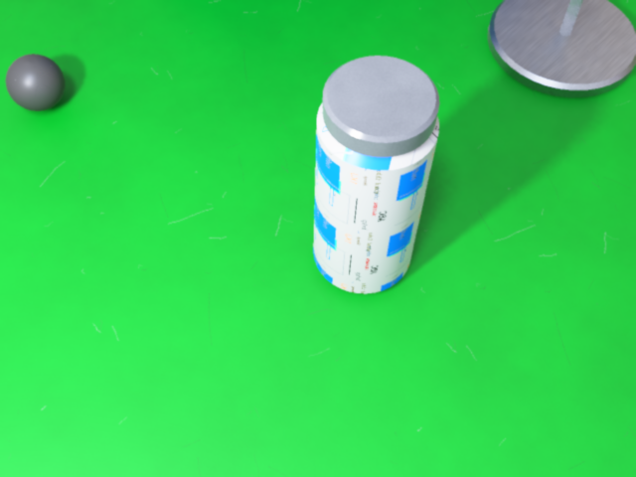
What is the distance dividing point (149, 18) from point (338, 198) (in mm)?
298

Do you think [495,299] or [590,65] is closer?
[495,299]

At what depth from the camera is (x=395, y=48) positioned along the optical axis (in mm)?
619

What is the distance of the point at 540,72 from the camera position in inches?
23.19

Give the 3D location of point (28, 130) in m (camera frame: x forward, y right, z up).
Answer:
(0.568, -0.206, 0.077)

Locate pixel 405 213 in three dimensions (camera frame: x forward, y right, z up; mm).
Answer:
(431, 47, 14)

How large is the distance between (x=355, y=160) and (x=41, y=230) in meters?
0.240

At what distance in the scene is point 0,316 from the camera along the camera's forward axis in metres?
0.488

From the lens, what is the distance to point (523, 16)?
62.1 centimetres

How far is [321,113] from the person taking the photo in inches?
16.02

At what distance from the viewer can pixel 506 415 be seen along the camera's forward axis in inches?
18.08

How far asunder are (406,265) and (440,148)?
0.365 ft

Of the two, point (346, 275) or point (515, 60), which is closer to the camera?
point (346, 275)

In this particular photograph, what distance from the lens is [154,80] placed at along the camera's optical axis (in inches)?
23.46

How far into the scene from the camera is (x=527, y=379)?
47.2 centimetres

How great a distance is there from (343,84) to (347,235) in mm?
89

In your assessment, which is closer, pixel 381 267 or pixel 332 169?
pixel 332 169

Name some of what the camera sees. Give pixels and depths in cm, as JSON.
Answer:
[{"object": "ball", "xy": [35, 82], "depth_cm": 54.7}]
